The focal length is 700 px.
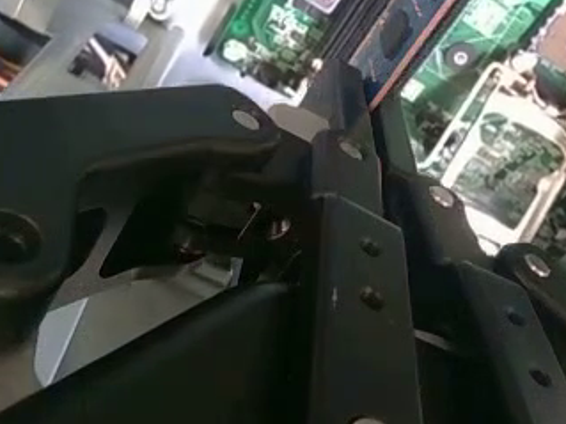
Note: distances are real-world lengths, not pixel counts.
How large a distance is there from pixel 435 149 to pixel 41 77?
14.5cm

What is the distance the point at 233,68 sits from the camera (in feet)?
0.90

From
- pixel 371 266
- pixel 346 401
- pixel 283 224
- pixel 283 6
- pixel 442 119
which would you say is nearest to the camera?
pixel 346 401

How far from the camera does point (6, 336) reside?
0.07m

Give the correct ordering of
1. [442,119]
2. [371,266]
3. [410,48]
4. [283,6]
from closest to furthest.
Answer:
[371,266], [410,48], [283,6], [442,119]

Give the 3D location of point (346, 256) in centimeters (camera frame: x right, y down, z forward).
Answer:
(0.8, 0.5, 8.8)

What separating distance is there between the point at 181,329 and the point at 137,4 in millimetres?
193

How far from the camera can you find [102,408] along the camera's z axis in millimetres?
66

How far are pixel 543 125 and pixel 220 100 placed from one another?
0.19 meters

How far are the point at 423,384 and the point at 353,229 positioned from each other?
0.02 meters

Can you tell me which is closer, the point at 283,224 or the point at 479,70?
the point at 283,224

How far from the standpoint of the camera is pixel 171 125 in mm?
99

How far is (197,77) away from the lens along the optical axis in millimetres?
280

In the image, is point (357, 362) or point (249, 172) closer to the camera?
point (357, 362)

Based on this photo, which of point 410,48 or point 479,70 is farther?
point 479,70

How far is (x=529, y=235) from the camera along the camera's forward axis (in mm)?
276

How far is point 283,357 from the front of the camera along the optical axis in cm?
8.0

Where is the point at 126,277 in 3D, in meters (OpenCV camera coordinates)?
(-0.022, 0.009, 0.104)

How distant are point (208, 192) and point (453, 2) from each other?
0.233 feet

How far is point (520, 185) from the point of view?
0.29m

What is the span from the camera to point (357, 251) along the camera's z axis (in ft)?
0.30

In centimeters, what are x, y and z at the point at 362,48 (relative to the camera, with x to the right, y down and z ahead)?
(1.9, -3.9, 16.5)

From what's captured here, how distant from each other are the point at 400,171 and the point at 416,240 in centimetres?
2.0
